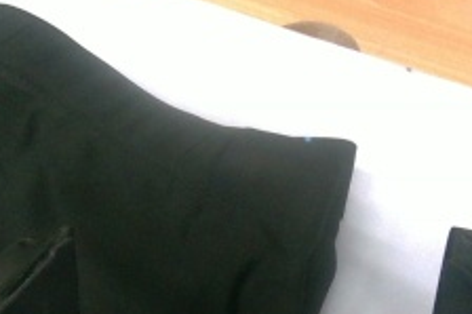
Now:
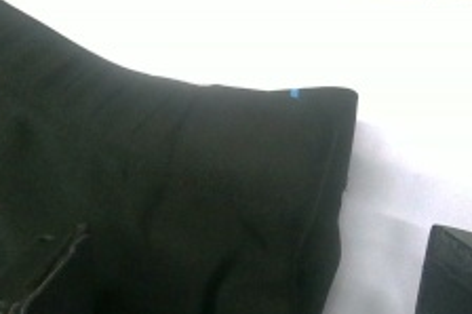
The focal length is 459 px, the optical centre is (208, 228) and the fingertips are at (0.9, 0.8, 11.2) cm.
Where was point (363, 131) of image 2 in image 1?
[360, 176]
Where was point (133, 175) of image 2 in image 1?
[178, 191]
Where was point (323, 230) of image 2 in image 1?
[325, 248]
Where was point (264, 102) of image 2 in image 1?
[284, 144]
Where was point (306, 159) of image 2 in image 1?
[316, 189]
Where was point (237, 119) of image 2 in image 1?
[261, 157]
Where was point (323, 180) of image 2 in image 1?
[328, 207]
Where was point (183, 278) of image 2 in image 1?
[214, 275]
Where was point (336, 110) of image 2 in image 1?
[338, 156]
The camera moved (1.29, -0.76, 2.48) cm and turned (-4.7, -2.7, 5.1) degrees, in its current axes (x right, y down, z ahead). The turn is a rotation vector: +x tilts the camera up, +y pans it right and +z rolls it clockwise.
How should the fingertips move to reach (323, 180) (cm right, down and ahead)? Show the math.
Same point in image 1: (328, 207)
Lens distortion: small
Corrected for the turn = (328, 207) rotated by (4.7, 2.7, -5.1) degrees = (348, 157)
Parallax in x = 348 - 323 = 25 px
Pixels from centre = 348 - 208 = 140 px
Depth = (focal length · move right - pixels from centre · move ahead) / parallax = (459 · 1.29 - 140 · 2.48) / 25 = (592.11 - 347.2) / 25 = 244.91 / 25 = 9.8 cm
Right of the camera = (x - centre x) · depth / focal length = (323 - 208) · 9.8 / 459 = 2.5 cm
Down from the camera = (y - centre y) · depth / focal length = (180 - 228) · 9.8 / 459 = -1.0 cm
Offset = (right, down, depth) - fingertips = (2.5, -1.0, 9.8) - (0.9, 0.8, 11.2) = (1.6, -1.8, -1.4) cm
If I closed now, would that point be between the fingertips? no
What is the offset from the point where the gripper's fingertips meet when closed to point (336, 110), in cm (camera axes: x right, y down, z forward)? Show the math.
Same point in image 1: (338, 156)
Lens distortion: small
Corrected for the turn = (338, 156) rotated by (4.7, 2.7, -5.1) degrees = (355, 103)
Parallax in x = 355 - 336 = 19 px
Pixels from centre = 355 - 208 = 147 px
Depth = (focal length · move right - pixels from centre · move ahead) / parallax = (459 · 1.29 - 147 · 2.48) / 19 = (592.11 - 364.56) / 19 = 227.55 / 19 = 12.0 cm
Right of the camera = (x - centre x) · depth / focal length = (336 - 208) · 12.0 / 459 = 3.3 cm
Down from the camera = (y - centre y) · depth / focal length = (110 - 228) · 12.0 / 459 = -3.1 cm
Offset = (right, down, depth) - fingertips = (3.3, -3.1, 12.0) - (0.9, 0.8, 11.2) = (2.4, -3.9, 0.8) cm
If I closed now, would that point be between the fingertips? no
